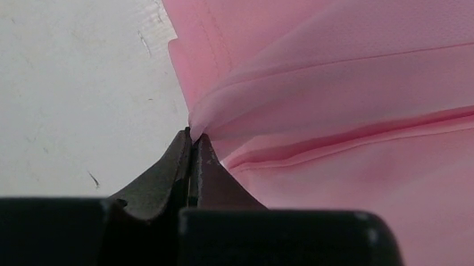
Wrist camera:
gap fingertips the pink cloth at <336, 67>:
7 centimetres
